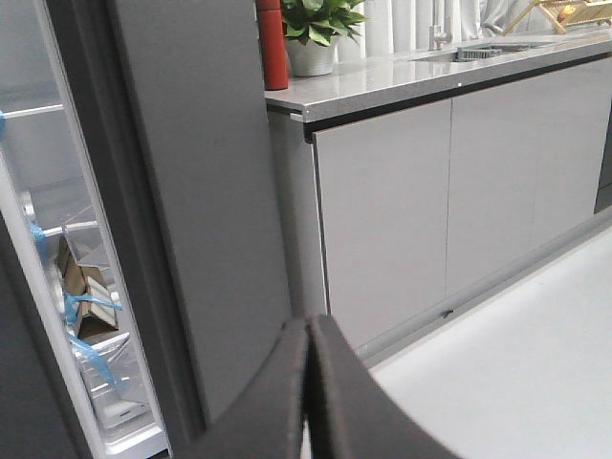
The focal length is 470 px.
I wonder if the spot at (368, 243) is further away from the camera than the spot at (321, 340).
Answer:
yes
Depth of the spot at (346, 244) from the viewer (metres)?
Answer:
about 1.23 meters
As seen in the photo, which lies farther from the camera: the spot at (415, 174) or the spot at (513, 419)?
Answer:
the spot at (415, 174)
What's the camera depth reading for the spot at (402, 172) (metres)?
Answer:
about 1.29 meters
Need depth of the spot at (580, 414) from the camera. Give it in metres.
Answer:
about 1.11 meters
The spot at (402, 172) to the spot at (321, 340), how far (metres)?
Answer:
about 1.22 meters
